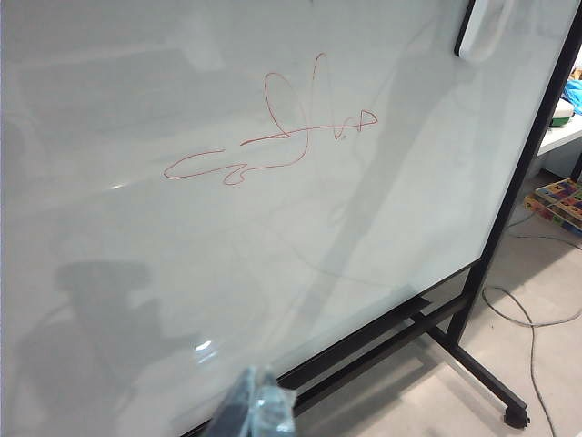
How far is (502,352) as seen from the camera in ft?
2.803
